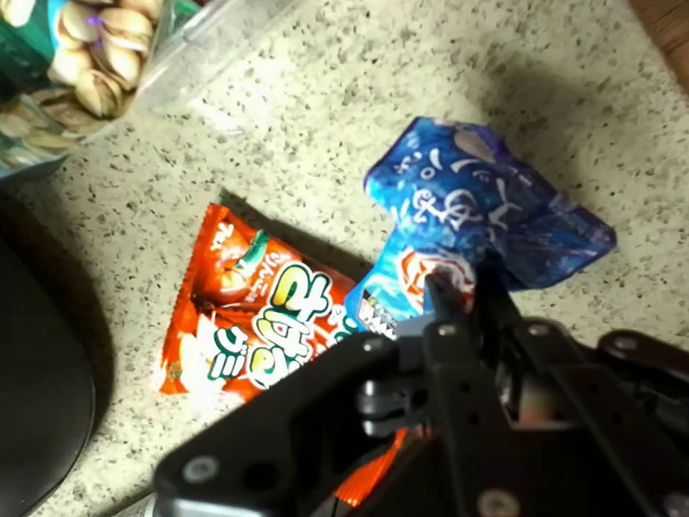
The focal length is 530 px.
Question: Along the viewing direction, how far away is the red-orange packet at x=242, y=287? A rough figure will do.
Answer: 27 cm

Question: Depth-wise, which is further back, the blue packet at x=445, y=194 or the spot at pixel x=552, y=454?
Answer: The blue packet at x=445, y=194

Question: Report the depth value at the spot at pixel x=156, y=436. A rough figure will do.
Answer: 32 cm

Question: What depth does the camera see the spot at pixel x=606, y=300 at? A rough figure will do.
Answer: 26 cm

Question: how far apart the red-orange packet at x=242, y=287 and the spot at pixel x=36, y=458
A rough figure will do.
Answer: 15 cm

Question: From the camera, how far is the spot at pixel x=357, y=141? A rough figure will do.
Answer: 26 cm

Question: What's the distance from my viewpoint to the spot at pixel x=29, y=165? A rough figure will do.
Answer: 17 cm

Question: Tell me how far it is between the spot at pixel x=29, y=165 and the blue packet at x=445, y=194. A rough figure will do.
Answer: 13 cm

